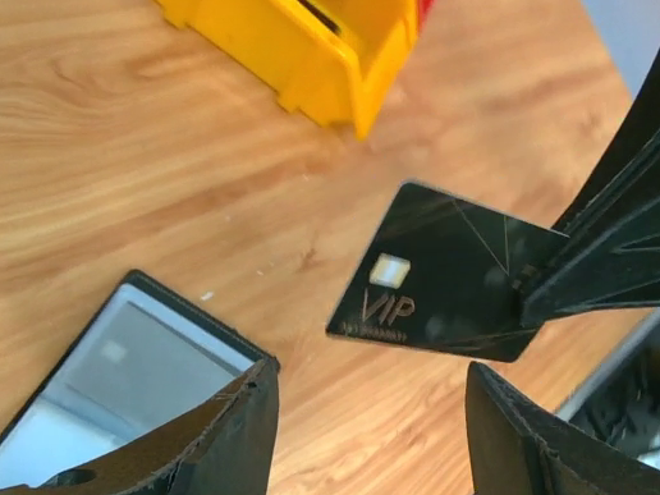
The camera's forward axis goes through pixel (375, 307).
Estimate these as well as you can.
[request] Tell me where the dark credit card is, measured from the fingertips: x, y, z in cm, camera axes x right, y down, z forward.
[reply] (1.9, -2.1, 2.1)
